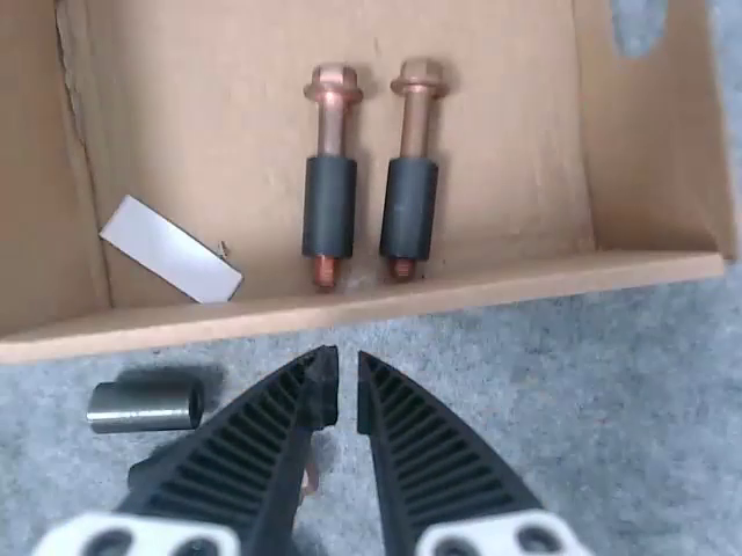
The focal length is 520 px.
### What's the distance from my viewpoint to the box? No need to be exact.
About 129 mm from the camera.

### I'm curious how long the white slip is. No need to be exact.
My estimate is 51 mm.

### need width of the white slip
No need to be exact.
Close to 19 mm.

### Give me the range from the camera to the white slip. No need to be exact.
It's roughly 190 mm from the lens.

